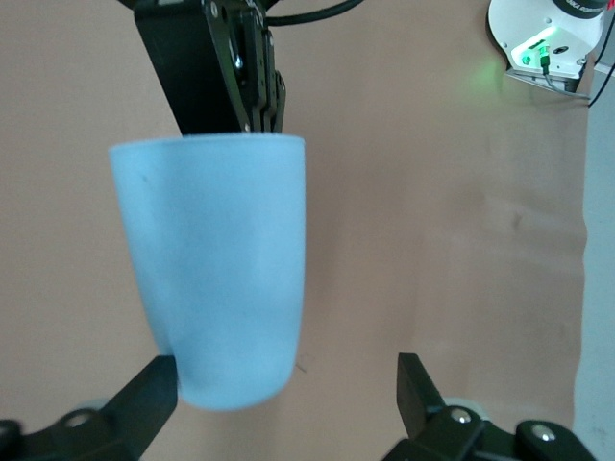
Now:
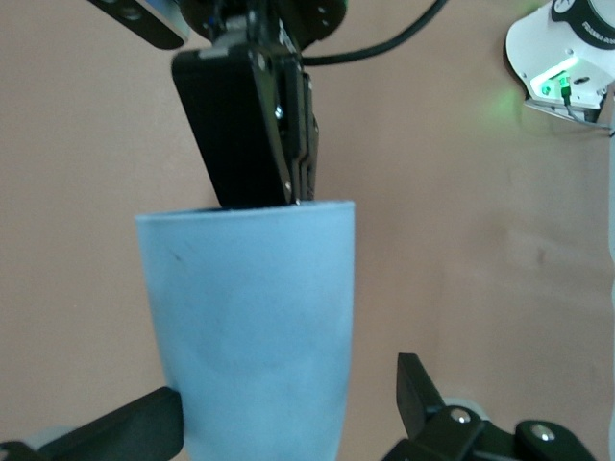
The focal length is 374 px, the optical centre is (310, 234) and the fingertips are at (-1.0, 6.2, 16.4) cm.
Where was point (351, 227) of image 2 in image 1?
[300, 159]
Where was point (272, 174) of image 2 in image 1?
[231, 117]
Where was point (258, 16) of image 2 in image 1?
out of view
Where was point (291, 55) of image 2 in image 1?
[249, 9]
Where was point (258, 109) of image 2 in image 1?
[213, 53]
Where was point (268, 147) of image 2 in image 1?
[225, 90]
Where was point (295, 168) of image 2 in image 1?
[256, 116]
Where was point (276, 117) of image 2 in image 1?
[235, 66]
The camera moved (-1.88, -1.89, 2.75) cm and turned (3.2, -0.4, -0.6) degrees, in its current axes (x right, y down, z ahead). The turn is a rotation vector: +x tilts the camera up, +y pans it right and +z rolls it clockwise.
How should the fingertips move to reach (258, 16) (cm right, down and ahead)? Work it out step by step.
In image 1: out of view, so can't triangulate
Estimated depth: about 16.1 cm
Right of the camera = (x - centre x) * depth / focal length = (258 - 310) * 16.1 / 374 = -2.2 cm
Down from the camera = (y - centre y) * depth / focal length = (16 - 234) * 16.1 / 374 = -9.4 cm
From the fingertips = (right, down, depth) - fingertips = (-2.2, -9.4, 16.1) - (-1.0, 6.2, 16.4) = (-1.2, -15.6, -0.3) cm
Between the fingers? no
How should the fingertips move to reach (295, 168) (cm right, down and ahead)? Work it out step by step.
In image 1: (256, 116)
Lens distortion: small
Without the rotation = (256, 116) rotated by (-3.2, 0.4, 0.6) degrees = (261, 138)
Shift in x = 261 - 295 = -34 px
Pixels from centre = 261 - 310 = -49 px
Depth = (focal length * move right - pixels from centre * move ahead) / shift = (374 * (-1.88) - (-49) * 2.75) / (-34) = (-703.12 - (-134.75)) / (-34) = -568.37 / (-34) = 16.7 cm
Right of the camera = (x - centre x) * depth / focal length = (295 - 310) * 16.7 / 374 = -0.7 cm
Down from the camera = (y - centre y) * depth / focal length = (168 - 234) * 16.7 / 374 = -2.9 cm
From the fingertips = (right, down, depth) - fingertips = (-0.7, -2.9, 16.7) - (-1.0, 6.2, 16.4) = (0.3, -9.1, 0.3) cm
Between the fingers? no
